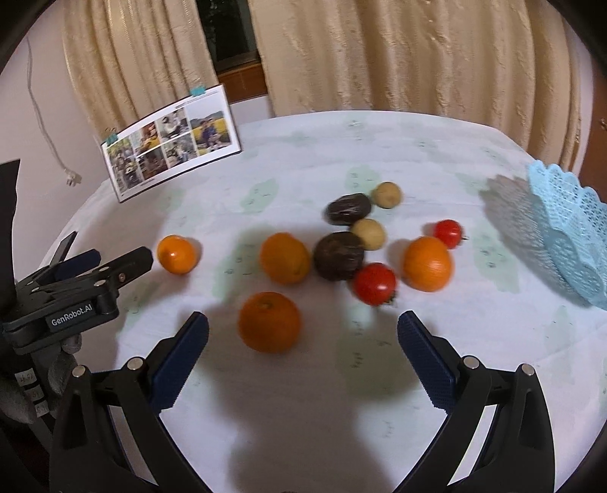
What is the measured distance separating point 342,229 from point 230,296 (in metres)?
0.113

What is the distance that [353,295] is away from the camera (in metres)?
0.161

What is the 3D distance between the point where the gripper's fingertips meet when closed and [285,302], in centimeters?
1.4

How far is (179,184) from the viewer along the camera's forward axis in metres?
0.359

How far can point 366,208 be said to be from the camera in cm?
19.1

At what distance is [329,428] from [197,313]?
0.314 feet

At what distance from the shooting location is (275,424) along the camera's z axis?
0.351 feet

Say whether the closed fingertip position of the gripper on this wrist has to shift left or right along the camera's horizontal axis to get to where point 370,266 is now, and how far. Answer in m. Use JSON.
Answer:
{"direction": "right", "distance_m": 0.045}

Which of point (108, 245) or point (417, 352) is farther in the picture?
point (108, 245)

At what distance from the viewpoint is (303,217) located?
230 millimetres

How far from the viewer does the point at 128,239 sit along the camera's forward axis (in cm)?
27.3

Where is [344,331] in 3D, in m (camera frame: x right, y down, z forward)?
(0.028, 0.054, 0.143)

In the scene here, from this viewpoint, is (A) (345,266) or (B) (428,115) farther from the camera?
(B) (428,115)

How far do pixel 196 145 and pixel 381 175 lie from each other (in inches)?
13.06

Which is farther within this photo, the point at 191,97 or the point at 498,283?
the point at 191,97

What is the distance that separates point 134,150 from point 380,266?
0.482 meters

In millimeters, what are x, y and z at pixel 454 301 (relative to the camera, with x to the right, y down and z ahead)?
(110, 38, 138)

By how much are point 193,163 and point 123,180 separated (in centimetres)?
16.9

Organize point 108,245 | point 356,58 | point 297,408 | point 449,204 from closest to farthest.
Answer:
point 297,408, point 449,204, point 108,245, point 356,58

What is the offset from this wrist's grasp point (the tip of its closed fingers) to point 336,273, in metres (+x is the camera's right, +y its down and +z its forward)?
(0.023, -0.019, 0.031)

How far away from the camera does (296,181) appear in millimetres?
282

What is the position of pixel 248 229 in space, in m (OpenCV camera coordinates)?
(-0.053, -0.020, 0.232)

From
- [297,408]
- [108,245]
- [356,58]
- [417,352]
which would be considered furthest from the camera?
[356,58]

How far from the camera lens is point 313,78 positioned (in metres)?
0.544

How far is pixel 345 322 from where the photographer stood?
0.484 feet

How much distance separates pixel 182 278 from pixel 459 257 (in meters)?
0.248

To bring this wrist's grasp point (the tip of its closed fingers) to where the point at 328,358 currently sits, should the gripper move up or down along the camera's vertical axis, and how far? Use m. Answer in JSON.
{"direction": "down", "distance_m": 0.031}
